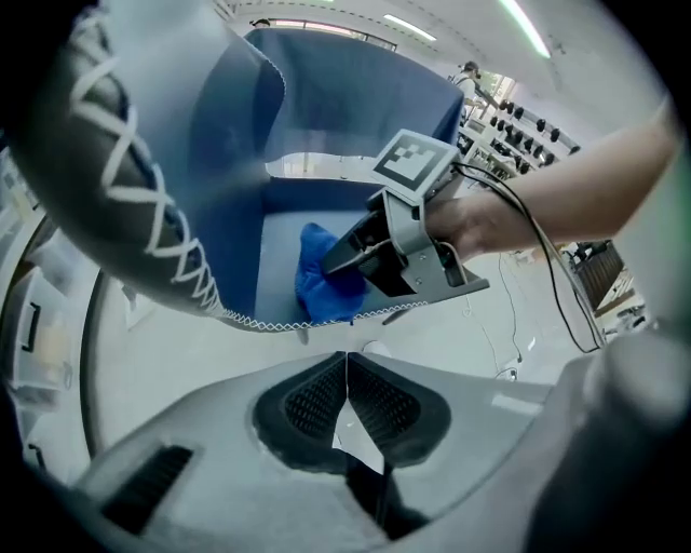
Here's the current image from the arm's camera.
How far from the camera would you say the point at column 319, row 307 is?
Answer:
Around 8.0 in.
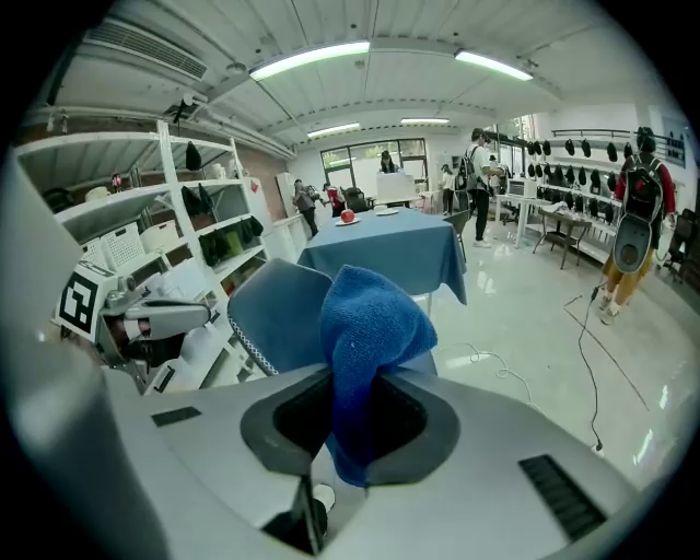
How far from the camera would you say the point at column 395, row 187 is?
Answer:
Around 102.8 in.
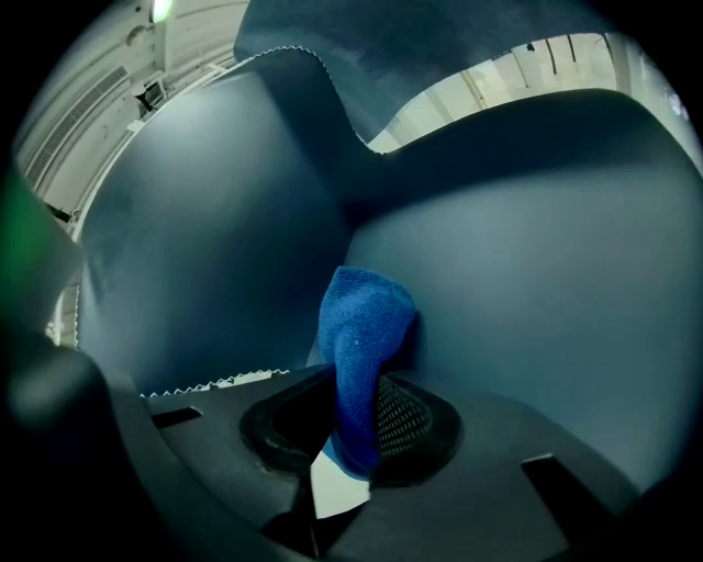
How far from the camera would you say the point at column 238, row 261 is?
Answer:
Around 5.9 in.
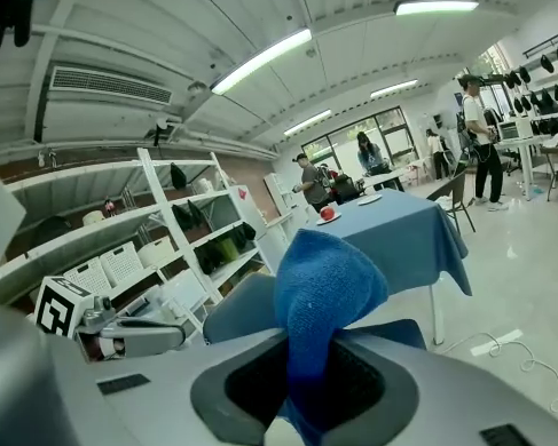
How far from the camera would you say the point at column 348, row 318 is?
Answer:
Around 3.2 in.
